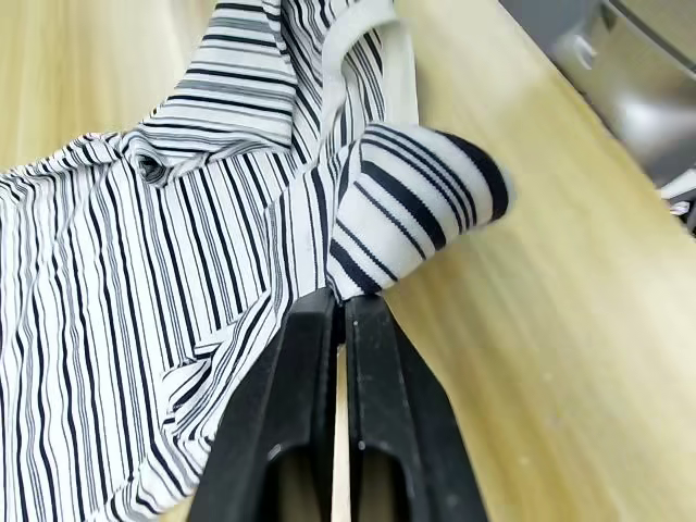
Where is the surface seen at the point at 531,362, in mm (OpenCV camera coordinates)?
(85, 40, 155)

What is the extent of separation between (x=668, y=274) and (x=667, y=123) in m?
0.086

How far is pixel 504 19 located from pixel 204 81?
209mm

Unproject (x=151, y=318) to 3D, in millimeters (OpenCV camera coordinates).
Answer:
(-119, 24, 199)

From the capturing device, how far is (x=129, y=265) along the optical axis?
214 millimetres

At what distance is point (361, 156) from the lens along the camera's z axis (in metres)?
0.089

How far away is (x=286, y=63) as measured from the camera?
8.42 inches

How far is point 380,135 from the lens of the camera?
0.296 feet

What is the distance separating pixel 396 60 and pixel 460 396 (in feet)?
0.576

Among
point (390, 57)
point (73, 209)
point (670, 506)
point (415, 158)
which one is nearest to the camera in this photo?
point (415, 158)

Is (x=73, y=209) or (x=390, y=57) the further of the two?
(x=73, y=209)

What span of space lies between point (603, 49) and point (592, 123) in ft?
0.127

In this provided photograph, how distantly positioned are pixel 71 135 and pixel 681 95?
0.417 metres

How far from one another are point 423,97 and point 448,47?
4.7cm

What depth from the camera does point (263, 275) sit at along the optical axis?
0.192 meters

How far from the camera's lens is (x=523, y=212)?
180mm

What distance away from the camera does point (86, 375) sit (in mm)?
196

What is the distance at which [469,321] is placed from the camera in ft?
0.545

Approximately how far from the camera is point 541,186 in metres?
0.184

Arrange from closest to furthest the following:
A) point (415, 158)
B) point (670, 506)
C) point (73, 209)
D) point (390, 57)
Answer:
point (415, 158) < point (670, 506) < point (390, 57) < point (73, 209)

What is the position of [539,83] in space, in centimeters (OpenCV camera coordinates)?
(11.9, -12.2, 20.7)

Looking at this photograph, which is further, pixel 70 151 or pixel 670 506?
pixel 70 151

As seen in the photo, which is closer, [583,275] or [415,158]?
[415,158]
